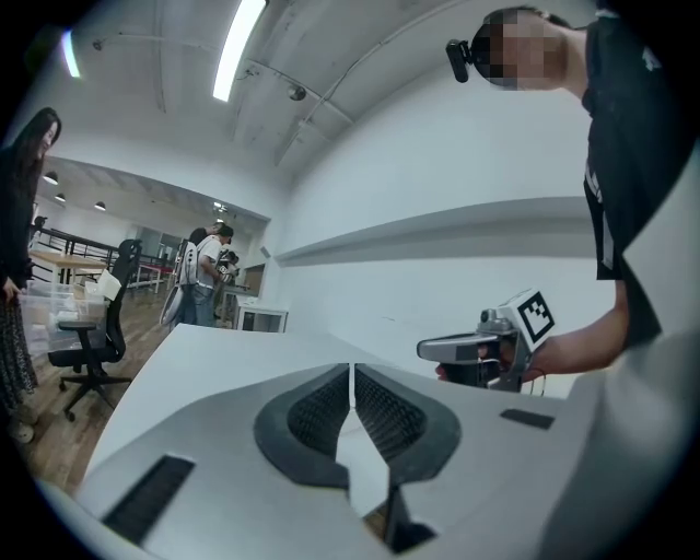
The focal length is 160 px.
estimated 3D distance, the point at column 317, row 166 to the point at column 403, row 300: 205 cm
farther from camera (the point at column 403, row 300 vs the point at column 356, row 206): the point at column 356, row 206
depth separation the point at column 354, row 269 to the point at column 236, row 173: 89 cm
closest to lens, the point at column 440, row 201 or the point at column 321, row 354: the point at column 440, row 201
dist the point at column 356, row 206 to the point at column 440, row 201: 59 cm
